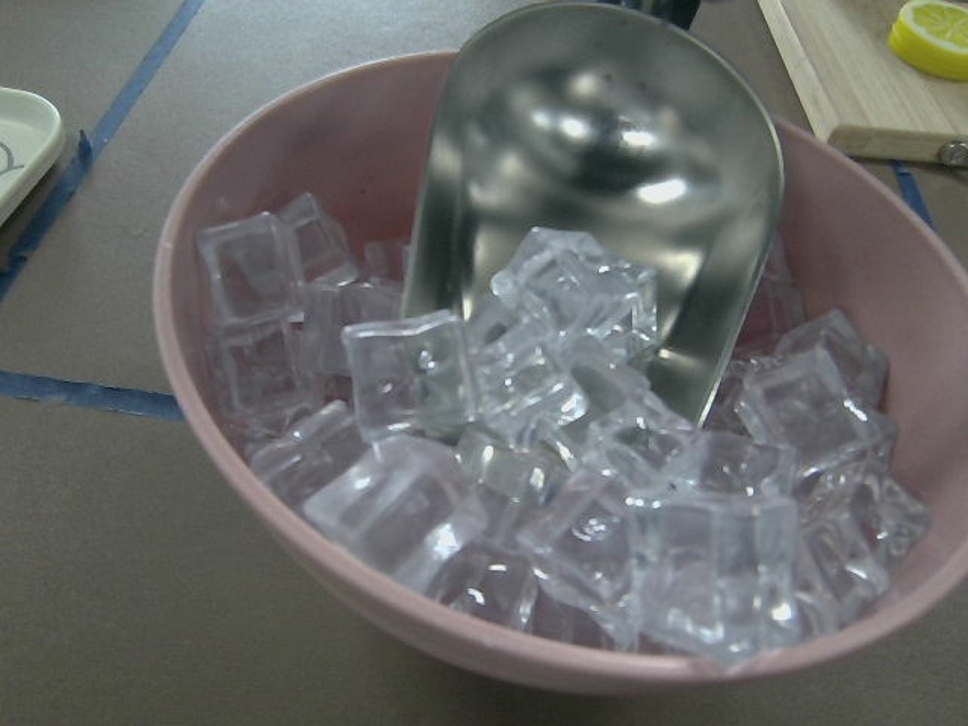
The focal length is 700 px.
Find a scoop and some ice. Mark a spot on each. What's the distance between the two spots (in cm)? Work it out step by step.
Scoop: at (586, 117), depth ≈ 21.3 cm
Ice: at (415, 384), depth ≈ 17.3 cm
Difference in the image plane ≈ 9.3 cm
Depth difference = 21.3 − 17.3 = 4.0 cm
Straight-line distance = √(difference in the image plane² + depth difference²) = √(9.3² + 4.0²) = 10.1 cm
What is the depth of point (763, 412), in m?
0.189
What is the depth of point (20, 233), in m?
0.293
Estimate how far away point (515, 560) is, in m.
0.147
